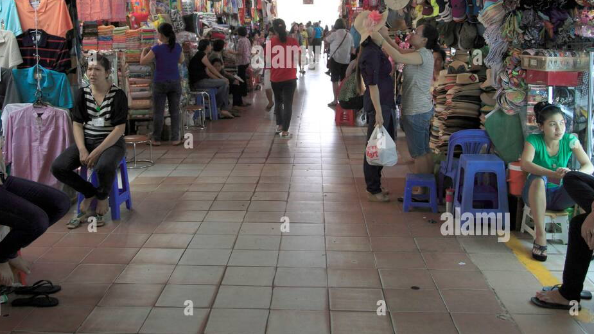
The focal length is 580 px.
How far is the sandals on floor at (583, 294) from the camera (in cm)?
282.6
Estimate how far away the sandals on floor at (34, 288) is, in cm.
289.6
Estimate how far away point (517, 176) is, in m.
3.64
